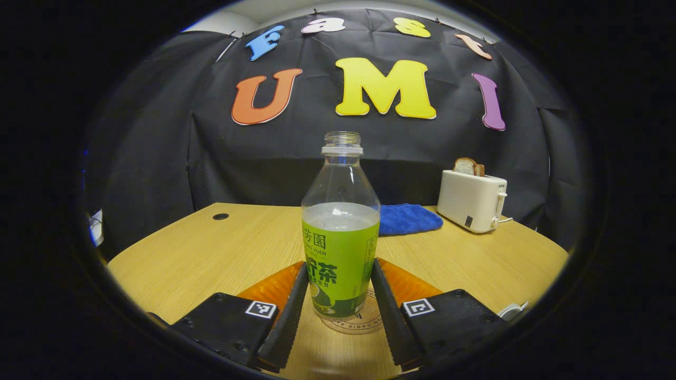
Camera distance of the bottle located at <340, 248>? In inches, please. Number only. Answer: 3.9
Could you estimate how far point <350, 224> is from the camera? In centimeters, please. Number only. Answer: 10.0
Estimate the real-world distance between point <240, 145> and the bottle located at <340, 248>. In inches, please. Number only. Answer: 23.1
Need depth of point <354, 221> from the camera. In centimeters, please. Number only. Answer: 10.1
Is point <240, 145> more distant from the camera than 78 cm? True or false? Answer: false
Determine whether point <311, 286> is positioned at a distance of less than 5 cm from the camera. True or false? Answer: false
